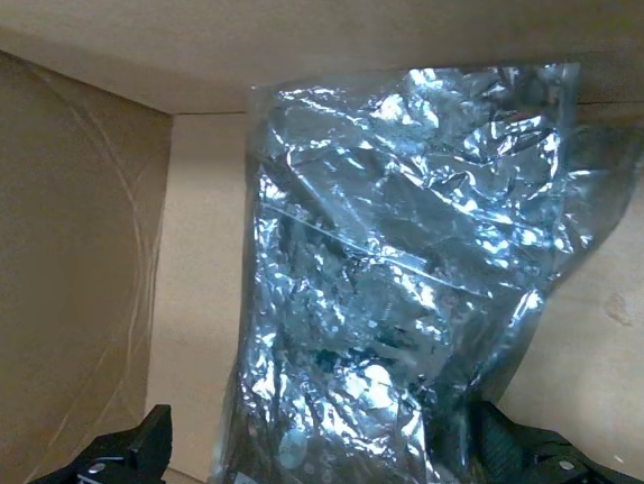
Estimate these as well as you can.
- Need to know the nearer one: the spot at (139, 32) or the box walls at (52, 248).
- the spot at (139, 32)
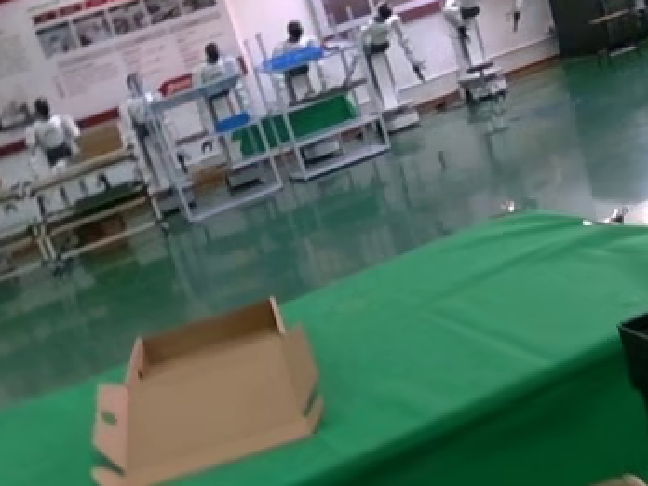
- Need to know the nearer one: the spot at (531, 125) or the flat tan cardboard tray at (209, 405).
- the flat tan cardboard tray at (209, 405)
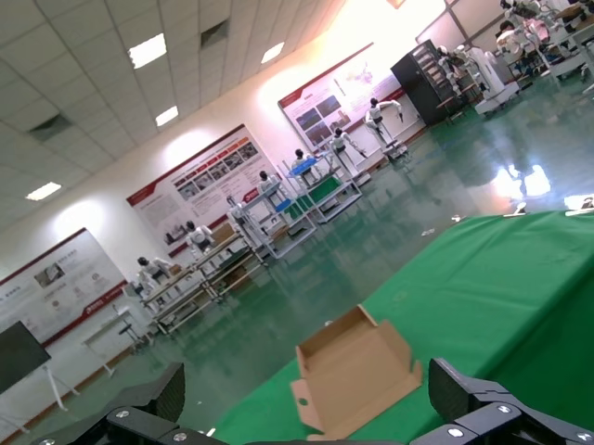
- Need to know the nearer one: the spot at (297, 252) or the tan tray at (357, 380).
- the tan tray at (357, 380)
